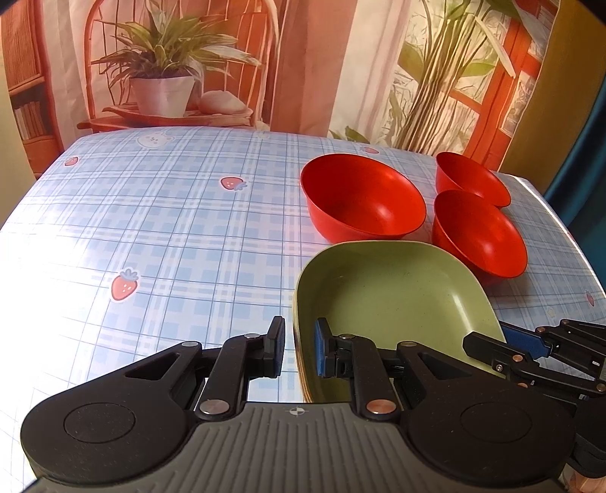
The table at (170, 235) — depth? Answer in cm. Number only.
22.8
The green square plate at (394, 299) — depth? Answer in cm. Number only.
19.5
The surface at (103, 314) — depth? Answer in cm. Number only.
17.0
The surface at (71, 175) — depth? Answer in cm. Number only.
27.0
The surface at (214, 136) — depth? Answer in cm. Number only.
35.6
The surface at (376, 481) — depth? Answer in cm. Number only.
3.6
